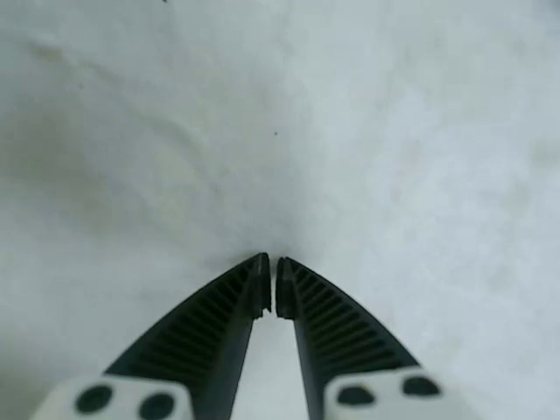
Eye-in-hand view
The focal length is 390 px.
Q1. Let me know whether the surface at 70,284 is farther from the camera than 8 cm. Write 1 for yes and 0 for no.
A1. 1

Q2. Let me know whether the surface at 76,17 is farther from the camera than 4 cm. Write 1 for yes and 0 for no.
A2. 1

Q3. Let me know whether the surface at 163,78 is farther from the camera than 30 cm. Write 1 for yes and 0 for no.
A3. 0

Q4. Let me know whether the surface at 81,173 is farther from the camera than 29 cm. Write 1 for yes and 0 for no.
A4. 0

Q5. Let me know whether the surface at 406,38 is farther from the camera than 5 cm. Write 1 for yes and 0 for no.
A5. 1

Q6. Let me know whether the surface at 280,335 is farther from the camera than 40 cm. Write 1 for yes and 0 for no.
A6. 0

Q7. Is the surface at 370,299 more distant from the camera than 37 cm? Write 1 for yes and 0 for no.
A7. 0

